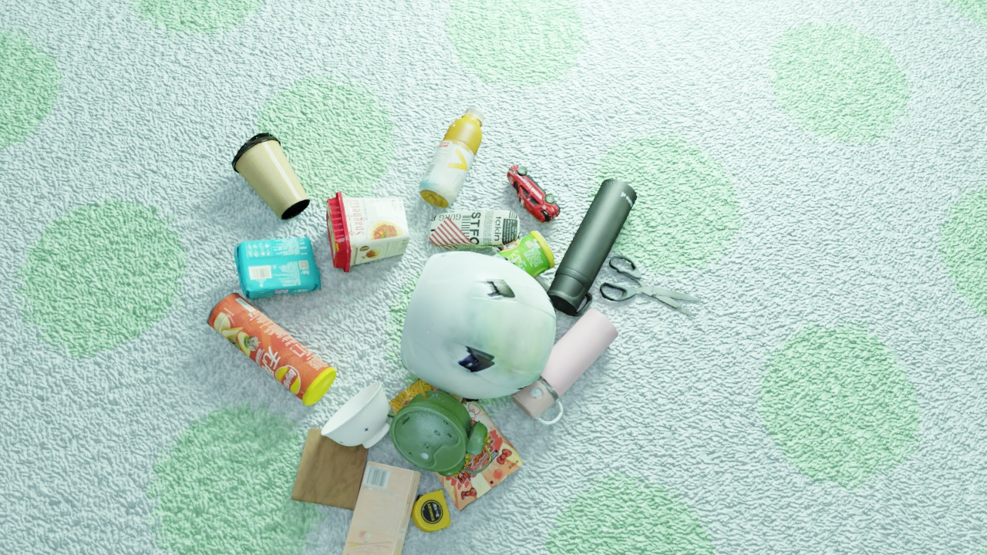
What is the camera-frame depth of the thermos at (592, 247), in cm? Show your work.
Edges: (622, 181), (562, 312)
True size parallel to the image plane: about 24.6 cm
Size in pixels = sqrt((622 - 562)^2 + (312 - 181)^2) = 144 px
Focal length: about 710 px
Distance = focal length * true size / size in pixels = 710 * 24.6 / 144 = 121.3 cm
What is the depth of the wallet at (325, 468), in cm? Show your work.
Edges: (319, 429), (300, 501)
True size parallel to the image plane: about 11.7 cm
Size in pixels = sqrt((319 - 300)^2 + (501 - 429)^2) = 74 px
Distance = focal length * true size / size in pixels = 710 * 11.7 / 74 = 112.3 cm
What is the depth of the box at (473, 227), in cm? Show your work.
Edges: (428, 232), (519, 226)
True size parallel to the image plane: about 15.6 cm
Size in pixels = sqrt((519 - 428)^2 + (232 - 226)^2) = 91 px
Distance = focal length * true size / size in pixels = 710 * 15.6 / 91 = 121.7 cm
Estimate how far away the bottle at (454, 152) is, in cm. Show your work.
Edges: (476, 109), (431, 204)
True size parallel to the image plane: about 18.7 cm
Size in pixels = sqrt((476 - 431)^2 + (204 - 109)^2) = 105 px
Distance = focal length * true size / size in pixels = 710 * 18.7 / 105 = 126.4 cm
